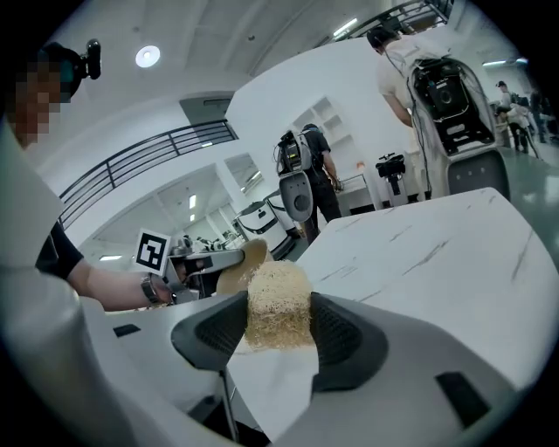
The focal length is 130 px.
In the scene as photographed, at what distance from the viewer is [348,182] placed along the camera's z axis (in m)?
1.499

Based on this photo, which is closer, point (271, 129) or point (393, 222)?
point (393, 222)

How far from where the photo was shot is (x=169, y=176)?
204.0 cm

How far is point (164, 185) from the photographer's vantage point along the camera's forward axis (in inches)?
78.88

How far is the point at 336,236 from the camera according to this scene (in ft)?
1.633

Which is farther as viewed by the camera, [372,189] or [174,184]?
[174,184]

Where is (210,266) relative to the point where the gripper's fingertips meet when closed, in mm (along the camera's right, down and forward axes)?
(-110, 14, 99)

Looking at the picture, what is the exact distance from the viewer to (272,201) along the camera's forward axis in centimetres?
259.6

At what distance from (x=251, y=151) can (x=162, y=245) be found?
3411mm

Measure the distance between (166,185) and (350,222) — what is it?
303.6 centimetres

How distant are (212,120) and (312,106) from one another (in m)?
2.909

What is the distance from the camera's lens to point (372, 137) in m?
1.371

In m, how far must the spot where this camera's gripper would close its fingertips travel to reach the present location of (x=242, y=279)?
0.137

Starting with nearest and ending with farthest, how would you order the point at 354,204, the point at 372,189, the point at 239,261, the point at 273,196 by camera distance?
the point at 239,261 < the point at 372,189 < the point at 354,204 < the point at 273,196

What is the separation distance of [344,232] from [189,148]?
138.02 inches

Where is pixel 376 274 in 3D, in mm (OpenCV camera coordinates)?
(216, 106, 249)

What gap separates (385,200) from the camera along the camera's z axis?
1699mm

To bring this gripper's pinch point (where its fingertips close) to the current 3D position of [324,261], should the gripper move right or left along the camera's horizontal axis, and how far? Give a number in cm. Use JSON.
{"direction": "right", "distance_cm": 15.2}

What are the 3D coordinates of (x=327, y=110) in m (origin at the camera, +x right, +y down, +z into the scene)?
(0.688, -1.699, 1.481)

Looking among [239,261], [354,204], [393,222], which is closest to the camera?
[239,261]

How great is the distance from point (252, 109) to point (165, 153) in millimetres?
2087

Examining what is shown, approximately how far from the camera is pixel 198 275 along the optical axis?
224 millimetres

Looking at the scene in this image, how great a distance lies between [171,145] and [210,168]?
3.534ft

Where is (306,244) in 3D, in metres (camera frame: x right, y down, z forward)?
(0.467, 0.296, 2.291)

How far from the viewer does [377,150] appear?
1422 millimetres

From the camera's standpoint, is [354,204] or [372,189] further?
[354,204]

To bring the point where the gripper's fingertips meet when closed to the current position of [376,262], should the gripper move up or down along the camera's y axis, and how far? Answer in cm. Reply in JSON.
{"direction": "down", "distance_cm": 3.3}
